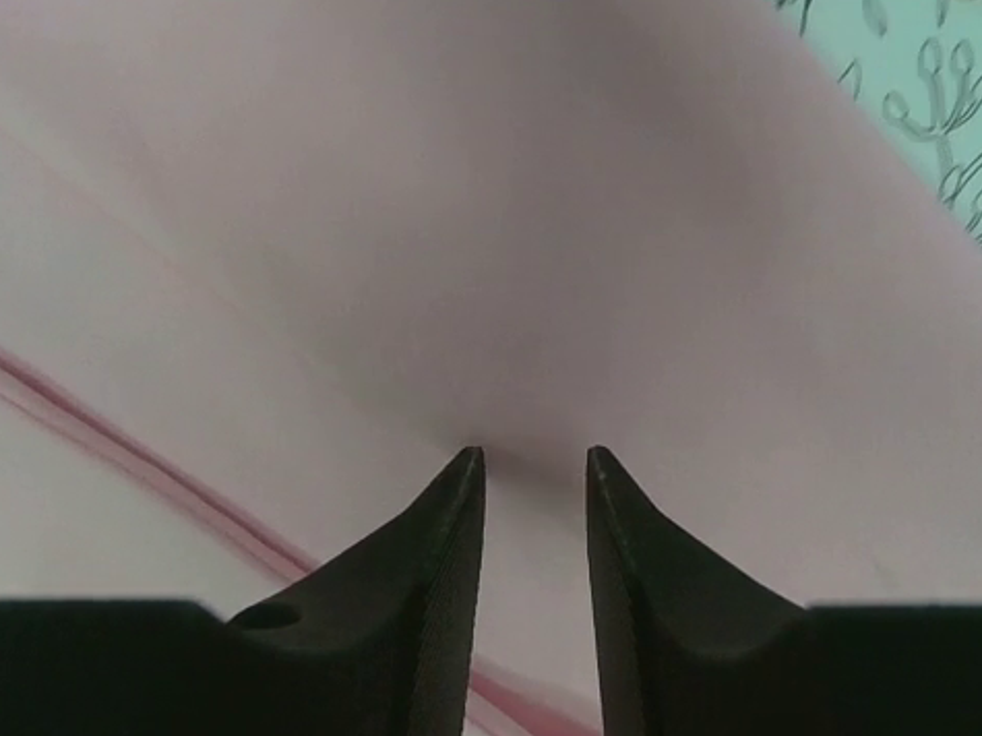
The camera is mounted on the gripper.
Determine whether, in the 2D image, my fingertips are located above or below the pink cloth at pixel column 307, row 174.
below
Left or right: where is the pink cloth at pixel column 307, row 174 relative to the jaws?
left
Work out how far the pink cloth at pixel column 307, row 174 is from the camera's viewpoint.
approx. 5.5 in
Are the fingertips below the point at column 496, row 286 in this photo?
yes
